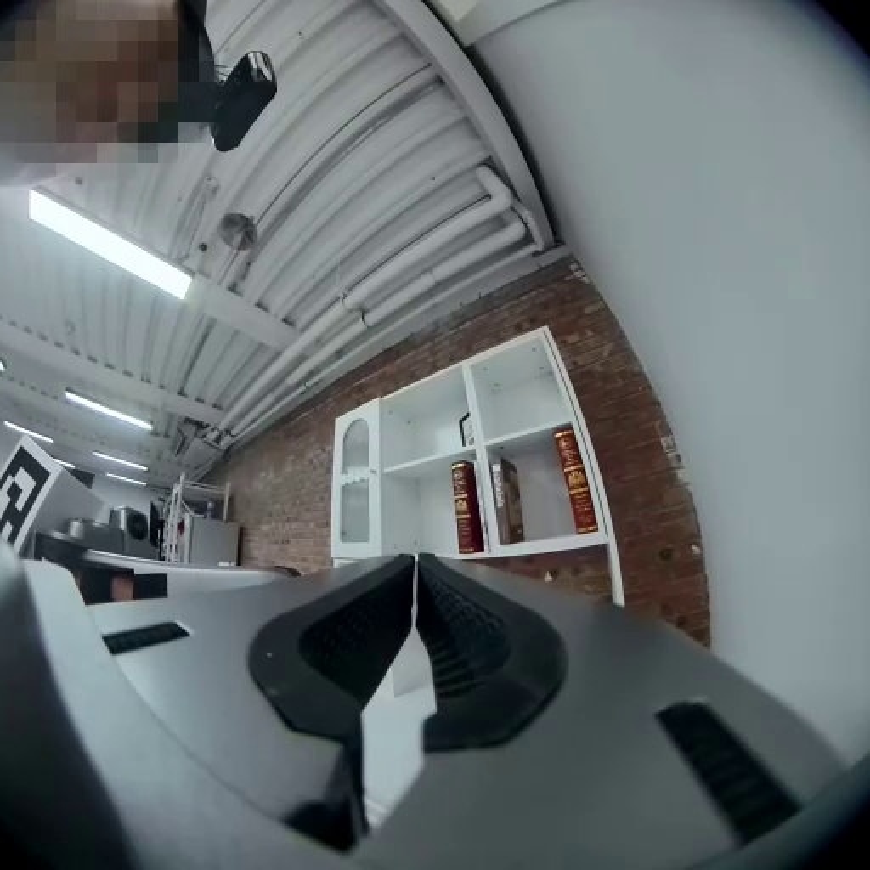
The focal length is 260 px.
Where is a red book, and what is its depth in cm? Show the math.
Pixel: (463, 507)
Endpoints: (461, 463), (472, 552)
Size in pixels = sqrt((472 - 461)**2 + (552 - 463)**2) = 90 px
Physical size ~ 26.5 cm
Depth = focal length * physical size / size in pixels = 260 * 26.5 / 90 = 76.6 cm
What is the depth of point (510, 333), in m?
1.17
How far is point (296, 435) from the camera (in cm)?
211.2
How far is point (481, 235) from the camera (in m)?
1.09
